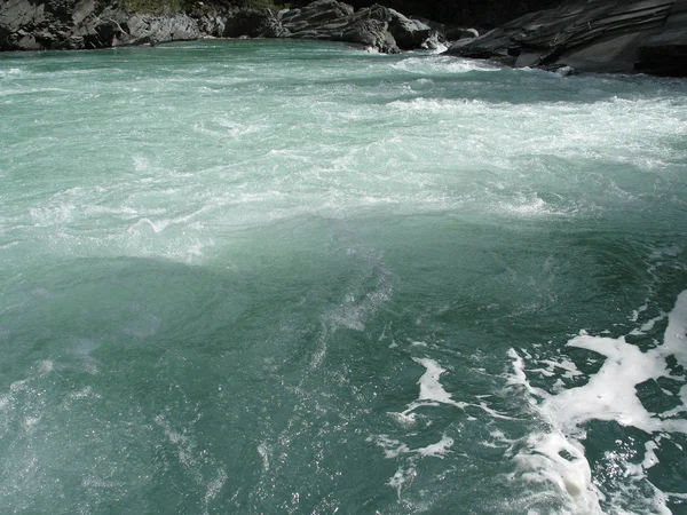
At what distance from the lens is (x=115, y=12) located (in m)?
25.2

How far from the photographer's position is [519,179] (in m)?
6.48

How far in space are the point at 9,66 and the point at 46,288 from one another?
15794 millimetres

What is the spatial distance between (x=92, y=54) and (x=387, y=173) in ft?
59.3

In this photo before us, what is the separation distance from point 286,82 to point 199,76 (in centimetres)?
263

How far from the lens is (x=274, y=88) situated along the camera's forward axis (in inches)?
494

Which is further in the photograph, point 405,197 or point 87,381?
point 405,197

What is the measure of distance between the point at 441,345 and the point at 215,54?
63.1 ft

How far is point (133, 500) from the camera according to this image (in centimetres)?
262

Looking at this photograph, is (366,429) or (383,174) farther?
(383,174)

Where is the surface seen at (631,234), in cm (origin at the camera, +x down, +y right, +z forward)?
(-20, 243, 505)

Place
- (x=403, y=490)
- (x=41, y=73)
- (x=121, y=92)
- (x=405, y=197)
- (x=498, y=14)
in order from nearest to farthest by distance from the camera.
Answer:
1. (x=403, y=490)
2. (x=405, y=197)
3. (x=121, y=92)
4. (x=41, y=73)
5. (x=498, y=14)

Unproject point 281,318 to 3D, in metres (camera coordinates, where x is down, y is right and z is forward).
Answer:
(0.40, -0.41, 3.88)

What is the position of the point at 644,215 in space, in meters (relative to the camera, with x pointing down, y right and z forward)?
(-0.38, 2.73, 5.43)

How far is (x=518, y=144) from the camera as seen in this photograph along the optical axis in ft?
25.8

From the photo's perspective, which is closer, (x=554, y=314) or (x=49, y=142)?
(x=554, y=314)

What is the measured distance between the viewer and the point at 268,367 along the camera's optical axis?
3.42 metres

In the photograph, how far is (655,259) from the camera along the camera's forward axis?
4609mm

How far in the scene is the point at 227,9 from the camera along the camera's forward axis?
32.4 metres

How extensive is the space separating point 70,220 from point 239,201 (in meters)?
1.55

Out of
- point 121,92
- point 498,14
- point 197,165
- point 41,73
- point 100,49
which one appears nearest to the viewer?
point 197,165

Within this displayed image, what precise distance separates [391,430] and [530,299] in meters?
1.64

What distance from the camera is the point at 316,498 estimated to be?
8.54ft
